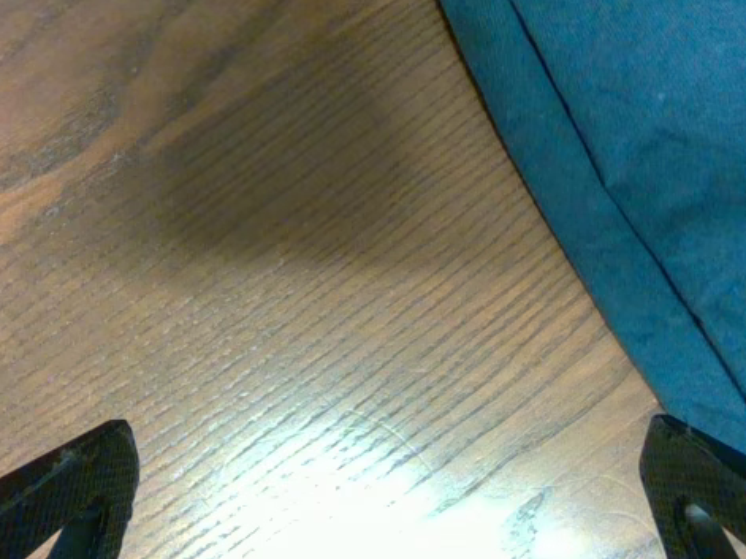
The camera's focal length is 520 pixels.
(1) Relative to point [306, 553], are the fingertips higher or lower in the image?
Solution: Higher.
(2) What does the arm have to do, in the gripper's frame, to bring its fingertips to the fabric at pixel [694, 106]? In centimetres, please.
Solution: 10.9 centimetres right, then 5.0 centimetres up, then 11.9 centimetres forward.
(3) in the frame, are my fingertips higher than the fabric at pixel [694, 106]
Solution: No.
